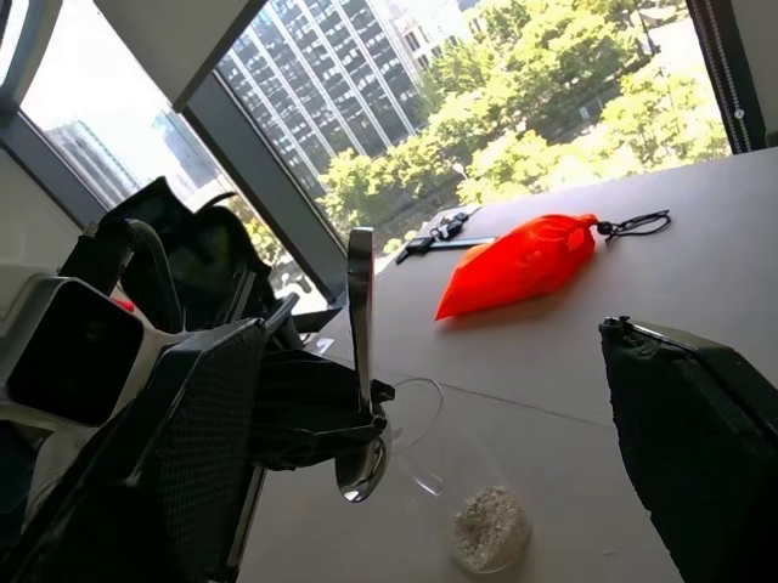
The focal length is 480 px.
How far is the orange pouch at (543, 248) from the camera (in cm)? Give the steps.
Physical size: about 8.0 cm
Edge pixels: (530, 221), (561, 285)
Size in pixels = sqrt((561 - 530)^2 + (285 - 221)^2) = 71 px
Distance = focal length * physical size / size in pixels = 480 * 8.0 / 71 = 54.1 cm
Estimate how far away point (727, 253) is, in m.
0.432
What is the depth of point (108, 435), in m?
0.062
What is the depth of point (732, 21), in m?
0.622
